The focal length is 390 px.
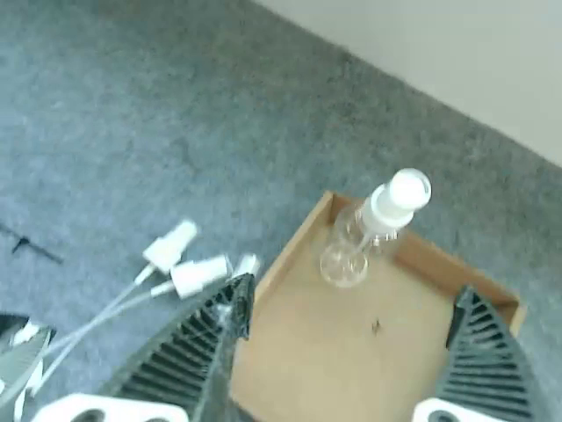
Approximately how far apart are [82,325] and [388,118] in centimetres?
29.8

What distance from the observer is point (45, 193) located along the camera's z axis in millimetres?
311

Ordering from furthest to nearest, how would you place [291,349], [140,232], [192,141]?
[192,141] > [140,232] > [291,349]

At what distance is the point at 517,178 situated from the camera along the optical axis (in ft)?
1.130

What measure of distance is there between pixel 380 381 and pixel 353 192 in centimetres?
14.4

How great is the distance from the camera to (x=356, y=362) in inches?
10.80

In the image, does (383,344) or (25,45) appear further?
(25,45)

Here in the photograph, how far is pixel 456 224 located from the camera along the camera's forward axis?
32.3 cm

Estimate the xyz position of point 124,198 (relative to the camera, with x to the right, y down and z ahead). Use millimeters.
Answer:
(-131, -11, 313)

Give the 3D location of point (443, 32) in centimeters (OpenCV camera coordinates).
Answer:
(12.3, -14.5, 32.2)

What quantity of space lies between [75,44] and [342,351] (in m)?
0.363

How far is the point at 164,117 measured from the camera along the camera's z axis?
346 mm

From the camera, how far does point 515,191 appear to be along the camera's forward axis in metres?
0.339

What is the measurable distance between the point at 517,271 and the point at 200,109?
29.4cm

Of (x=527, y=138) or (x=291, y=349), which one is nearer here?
(x=291, y=349)

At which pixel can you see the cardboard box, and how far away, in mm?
[334,360], 274 mm

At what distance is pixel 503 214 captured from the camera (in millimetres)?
330

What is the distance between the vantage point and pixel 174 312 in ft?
0.922
